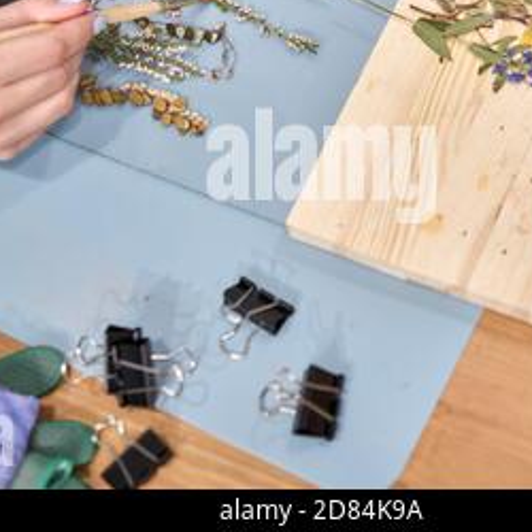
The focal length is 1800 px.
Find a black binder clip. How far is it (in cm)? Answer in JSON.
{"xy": [137, 367], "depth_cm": 101.5}
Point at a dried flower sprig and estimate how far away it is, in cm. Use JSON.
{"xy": [513, 60], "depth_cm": 107.9}
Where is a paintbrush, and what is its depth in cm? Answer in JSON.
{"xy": [101, 13], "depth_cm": 109.8}
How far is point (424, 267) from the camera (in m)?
1.026
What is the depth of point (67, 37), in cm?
105.1
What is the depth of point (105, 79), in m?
1.129
